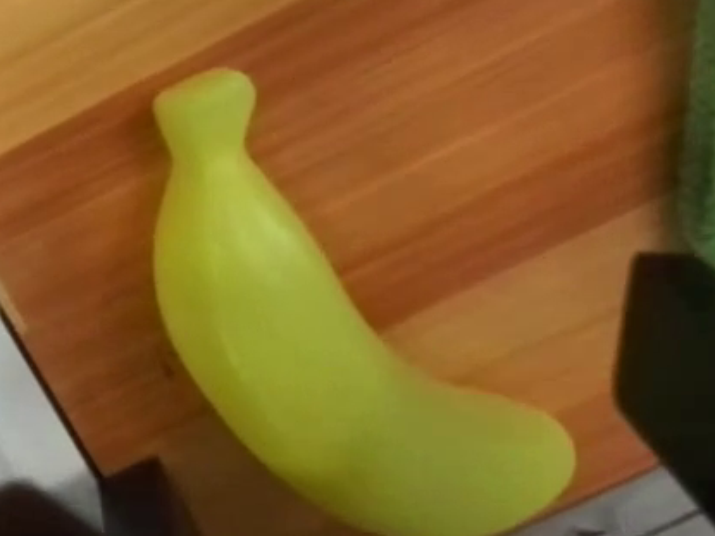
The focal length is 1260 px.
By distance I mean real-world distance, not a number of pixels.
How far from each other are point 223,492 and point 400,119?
2.81 inches

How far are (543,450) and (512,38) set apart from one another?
0.211 ft

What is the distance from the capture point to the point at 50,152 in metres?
0.19

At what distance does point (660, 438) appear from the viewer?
166 mm

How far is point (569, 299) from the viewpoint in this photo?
220 millimetres

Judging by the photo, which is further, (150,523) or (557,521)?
(557,521)

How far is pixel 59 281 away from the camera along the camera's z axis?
0.661 feet

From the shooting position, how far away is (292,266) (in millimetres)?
191

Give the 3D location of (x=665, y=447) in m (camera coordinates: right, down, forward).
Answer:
(0.035, 0.021, 0.164)

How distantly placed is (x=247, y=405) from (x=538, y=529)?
62 mm

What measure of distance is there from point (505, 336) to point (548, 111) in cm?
3.8

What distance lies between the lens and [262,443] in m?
0.20

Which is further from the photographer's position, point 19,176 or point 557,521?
point 557,521

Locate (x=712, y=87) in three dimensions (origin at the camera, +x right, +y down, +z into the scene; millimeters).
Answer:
(51, -27, 201)

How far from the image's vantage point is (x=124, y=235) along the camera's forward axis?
0.657 feet

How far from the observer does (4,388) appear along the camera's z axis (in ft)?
0.70

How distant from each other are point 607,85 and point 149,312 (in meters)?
0.08

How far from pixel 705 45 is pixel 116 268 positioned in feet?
0.31

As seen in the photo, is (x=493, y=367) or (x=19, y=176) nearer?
(x=19, y=176)

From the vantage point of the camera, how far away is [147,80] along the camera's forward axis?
191 mm

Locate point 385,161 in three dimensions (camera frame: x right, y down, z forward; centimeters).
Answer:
(0.4, -1.7, 20.4)
